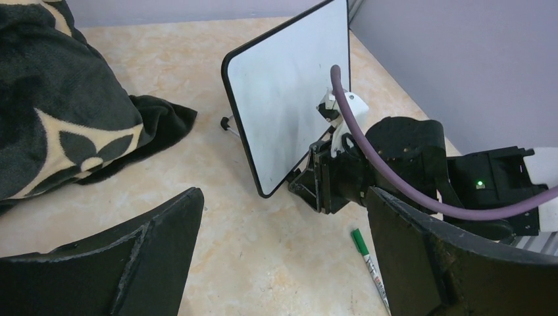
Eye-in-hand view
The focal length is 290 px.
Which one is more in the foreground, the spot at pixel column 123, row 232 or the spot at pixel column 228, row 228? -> the spot at pixel column 123, row 232
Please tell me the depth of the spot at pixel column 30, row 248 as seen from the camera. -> 307mm
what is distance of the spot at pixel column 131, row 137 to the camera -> 367mm
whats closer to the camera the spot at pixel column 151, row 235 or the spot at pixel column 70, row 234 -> the spot at pixel column 151, row 235
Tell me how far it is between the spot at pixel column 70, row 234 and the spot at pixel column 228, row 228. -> 183mm
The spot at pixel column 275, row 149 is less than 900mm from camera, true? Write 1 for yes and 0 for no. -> 1
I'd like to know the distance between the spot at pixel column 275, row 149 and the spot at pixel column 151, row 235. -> 306mm
